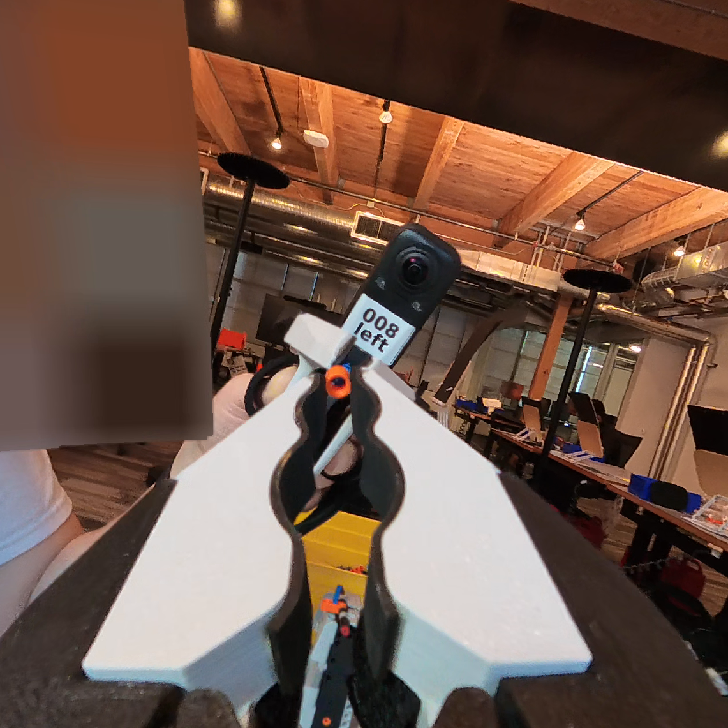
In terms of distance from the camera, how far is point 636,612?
0.223 feet

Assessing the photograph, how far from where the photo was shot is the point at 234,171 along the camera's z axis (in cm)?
305.8

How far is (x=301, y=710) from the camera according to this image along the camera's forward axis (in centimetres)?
40.8

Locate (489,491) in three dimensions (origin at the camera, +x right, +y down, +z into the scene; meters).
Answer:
(0.022, 0.024, 0.090)

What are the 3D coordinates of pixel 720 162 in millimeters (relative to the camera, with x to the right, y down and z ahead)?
(1817, -989, 2866)

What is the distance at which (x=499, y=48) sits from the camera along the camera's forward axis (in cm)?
290.2

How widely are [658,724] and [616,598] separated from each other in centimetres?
1.7

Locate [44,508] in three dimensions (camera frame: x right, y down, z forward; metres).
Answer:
(-0.249, 0.116, 0.377)

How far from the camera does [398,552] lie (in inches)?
3.03

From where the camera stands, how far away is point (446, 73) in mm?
2917

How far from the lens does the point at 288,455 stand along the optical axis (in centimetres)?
9.8

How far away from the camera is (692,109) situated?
9.411ft

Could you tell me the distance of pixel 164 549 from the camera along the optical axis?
7.6 centimetres
